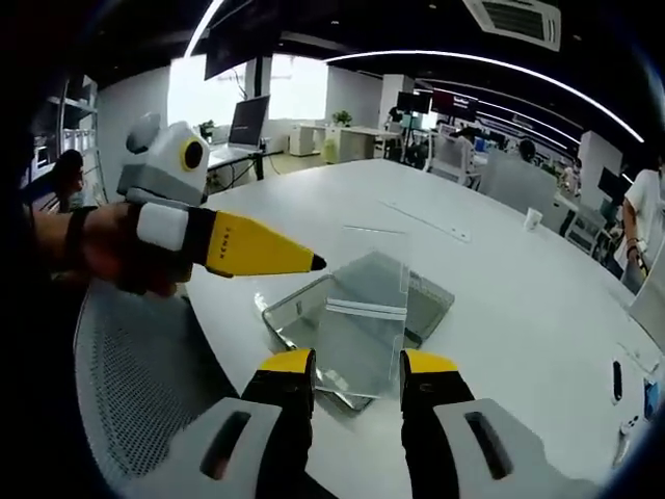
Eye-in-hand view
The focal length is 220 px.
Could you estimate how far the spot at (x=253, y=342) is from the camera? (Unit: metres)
0.25m
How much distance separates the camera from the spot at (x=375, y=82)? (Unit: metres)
4.90m
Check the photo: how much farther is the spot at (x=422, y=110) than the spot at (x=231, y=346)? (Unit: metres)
2.89m
